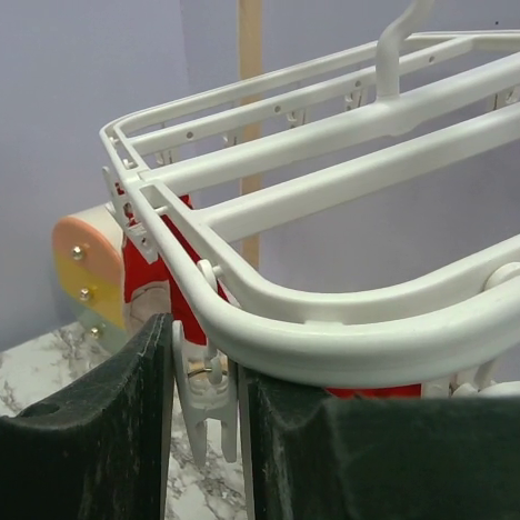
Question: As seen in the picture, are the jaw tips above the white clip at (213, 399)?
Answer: yep

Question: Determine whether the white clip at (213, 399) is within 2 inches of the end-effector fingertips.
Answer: yep

